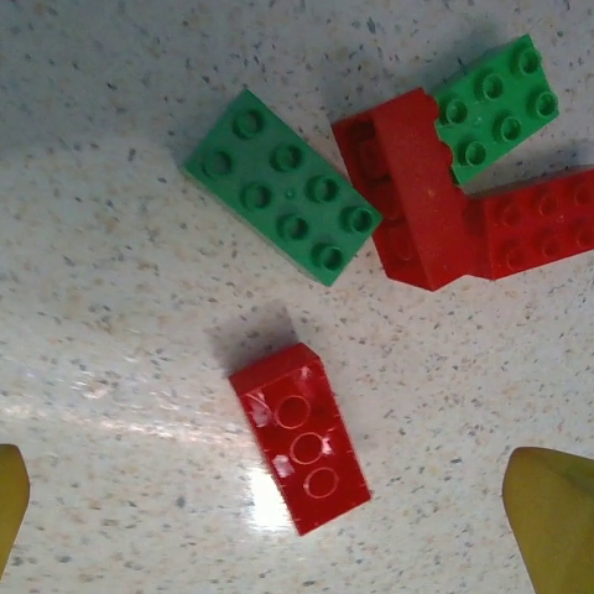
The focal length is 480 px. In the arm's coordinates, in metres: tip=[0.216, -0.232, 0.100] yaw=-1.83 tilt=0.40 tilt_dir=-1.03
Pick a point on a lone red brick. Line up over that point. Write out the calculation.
Lone red brick: pixel (300, 437)
Spot straight below the gripper: (195, 344)
Error right in the image ≈ 0.034 m
Error up in the image ≈ -0.030 m
Image right, in the arm's axes = (cos(yaw), sin(yaw)) = (cos(-1.83), sin(-1.83)) = (-0.256, -0.967)
Image up, in the arm's axes = (-sin(yaw), cos(yaw)) = (0.967, -0.256)
Move = error right * image right + error up * image up = 0.034 * (-0.256, -0.967) + (-0.030) * (0.967, -0.256) = (-0.038, -0.025) m
Target = tip + move = (0.216, -0.232) + (-0.038, -0.025) = (0.178, -0.257) m
Length of the move = sqrt((-0.038)^2 + (-0.025)^2) = 0.045 m
Lined up to begin with (within 0.02 m)? 0.045 >= 0.02, so no
